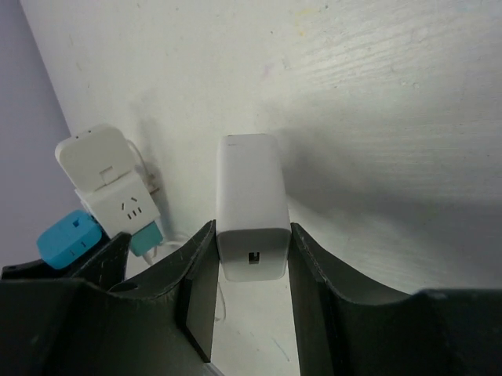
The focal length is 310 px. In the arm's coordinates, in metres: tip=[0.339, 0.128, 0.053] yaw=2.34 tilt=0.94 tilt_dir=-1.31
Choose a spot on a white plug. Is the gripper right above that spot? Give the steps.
White plug: pixel (251, 207)
Where the gripper would land: (315, 201)
Offset right in the picture ≈ 0.009 m, ignoring height (the point only appears left of the landing spot because of the viewpoint)
Offset up in the picture ≈ 0.019 m
Picture right, in the arm's axes = (cos(yaw), sin(yaw)) = (cos(2.34), sin(2.34)) = (-0.696, 0.718)
Picture up, in the arm's axes = (-sin(yaw), cos(yaw)) = (-0.718, -0.696)
Move = offset right × picture right + offset up × picture up = 0.009 × (-0.696, 0.718) + 0.019 × (-0.718, -0.696) = (-0.020, -0.007) m
Target = tip + move = (0.339, 0.128) + (-0.020, -0.007) = (0.319, 0.121) m
Distance to move = √((-0.020)² + (-0.007)²) = 0.021 m
Lined up (within 0.02 m)? 0.021 ≥ 0.02, so no
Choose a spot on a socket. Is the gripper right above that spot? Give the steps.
Socket: pixel (125, 205)
Where the gripper would land: (315, 201)
Offset right in the picture ≈ -0.204 m
Offset up in the picture ≈ -0.073 m
Picture right, in the arm's axes = (cos(yaw), sin(yaw)) = (cos(2.34), sin(2.34)) = (-0.696, 0.718)
Picture up, in the arm's axes = (-sin(yaw), cos(yaw)) = (-0.718, -0.696)
Move = offset right × picture right + offset up × picture up = -0.204 × (-0.696, 0.718) + (-0.073) × (-0.718, -0.696) = (0.194, -0.096) m
Target = tip + move = (0.339, 0.128) + (0.194, -0.096) = (0.533, 0.032) m
Distance to move = √(0.194² + (-0.096)²) = 0.216 m
Lined up (within 0.02 m)? 0.216 ≥ 0.02, so no
